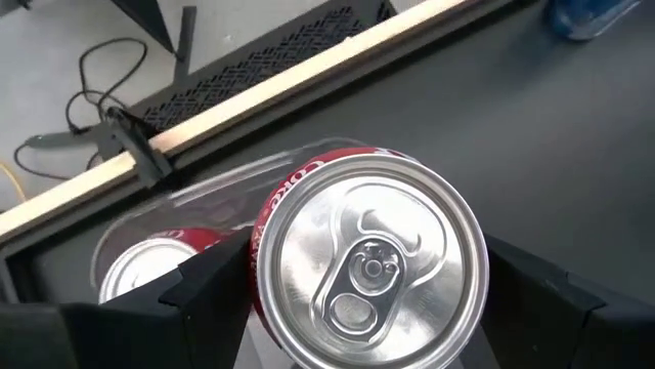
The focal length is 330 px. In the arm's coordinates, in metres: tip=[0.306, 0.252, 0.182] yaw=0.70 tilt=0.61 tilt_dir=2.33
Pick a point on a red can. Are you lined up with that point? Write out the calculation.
Red can: at (368, 269)
Where the gripper would land, going straight down: (361, 245)
Gap right in the picture ≈ 0.001 m
Gap up in the picture ≈ -0.008 m
Picture right, in the arm's axes = (cos(yaw), sin(yaw)) = (cos(0.70), sin(0.70)) = (0.765, 0.644)
Picture up, in the arm's axes = (-sin(yaw), cos(yaw)) = (-0.644, 0.765)
Move = gap right * picture right + gap up * picture up = 0.001 * (0.765, 0.644) + (-0.008) * (-0.644, 0.765) = (0.006, -0.005) m
Target = tip + move = (0.306, 0.252) + (0.006, -0.005) = (0.312, 0.247) m
Length of the move = sqrt(0.006^2 + (-0.005)^2) = 0.008 m
Lined up (within 0.02 m)? 0.008 < 0.02, so yes
